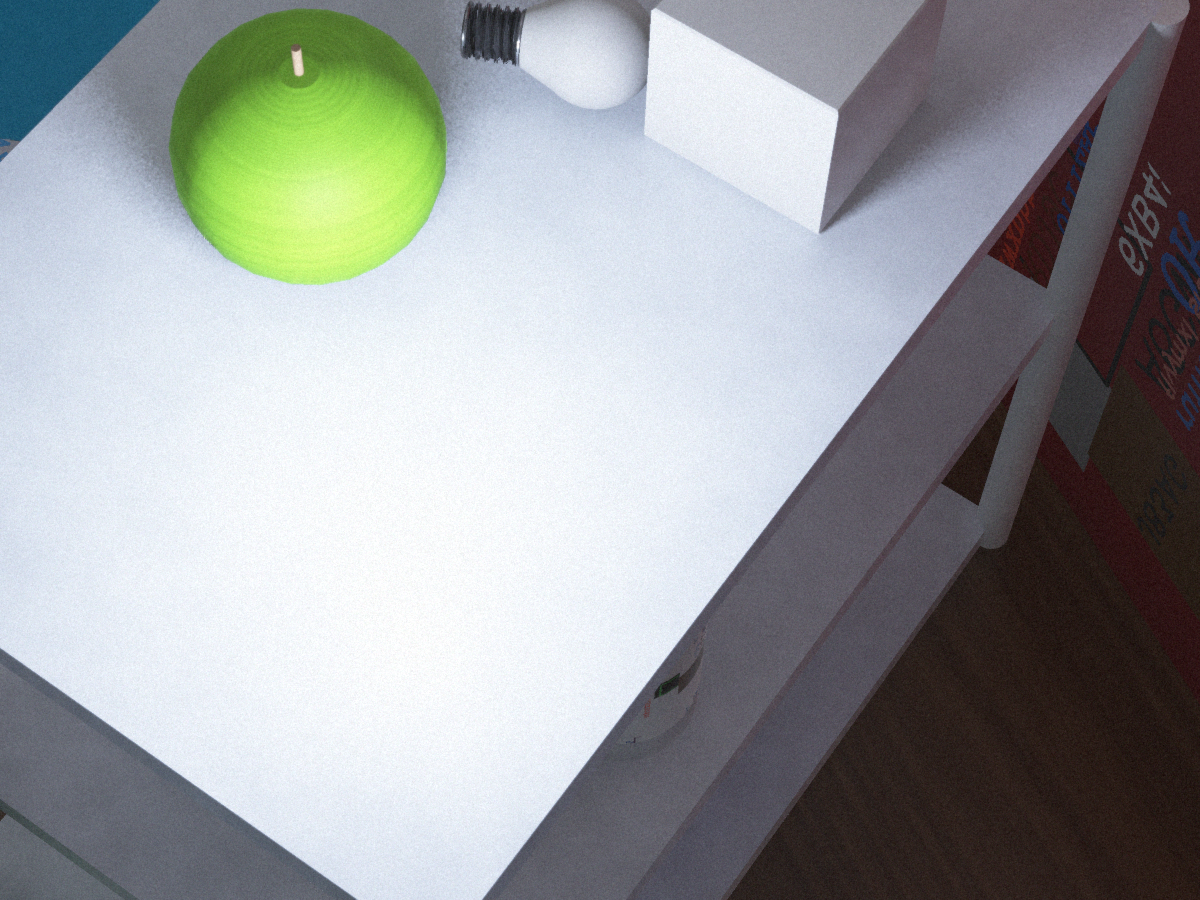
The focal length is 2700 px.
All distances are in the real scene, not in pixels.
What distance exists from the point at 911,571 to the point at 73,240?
43.8cm

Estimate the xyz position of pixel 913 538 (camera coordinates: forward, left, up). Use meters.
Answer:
(1.082, -0.126, -0.036)

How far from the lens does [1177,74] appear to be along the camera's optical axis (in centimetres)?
87.8

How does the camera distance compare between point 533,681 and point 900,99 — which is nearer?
point 533,681

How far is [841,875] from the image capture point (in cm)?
102.9

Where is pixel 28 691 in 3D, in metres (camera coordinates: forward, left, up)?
(0.863, 0.183, -0.077)

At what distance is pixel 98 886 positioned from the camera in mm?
1006

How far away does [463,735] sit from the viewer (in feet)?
2.23

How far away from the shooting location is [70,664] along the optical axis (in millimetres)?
687

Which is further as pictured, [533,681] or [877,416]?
[877,416]

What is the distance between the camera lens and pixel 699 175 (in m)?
0.76

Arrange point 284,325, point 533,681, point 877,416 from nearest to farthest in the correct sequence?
point 533,681 → point 284,325 → point 877,416

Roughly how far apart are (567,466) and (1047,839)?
396 mm

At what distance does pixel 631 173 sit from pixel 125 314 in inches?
5.77

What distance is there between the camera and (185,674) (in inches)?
27.01

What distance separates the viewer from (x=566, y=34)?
2.446 feet

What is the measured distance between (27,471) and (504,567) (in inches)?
5.09

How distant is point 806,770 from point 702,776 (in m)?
0.19

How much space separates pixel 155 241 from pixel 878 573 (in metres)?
0.42

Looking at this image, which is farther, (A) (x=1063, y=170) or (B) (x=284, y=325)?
(A) (x=1063, y=170)

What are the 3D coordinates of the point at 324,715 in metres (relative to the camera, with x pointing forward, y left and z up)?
(0.682, 0.070, -0.067)

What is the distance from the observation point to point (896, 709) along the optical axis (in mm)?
1062

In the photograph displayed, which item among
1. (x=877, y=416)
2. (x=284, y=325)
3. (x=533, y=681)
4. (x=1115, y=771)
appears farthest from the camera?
(x=1115, y=771)
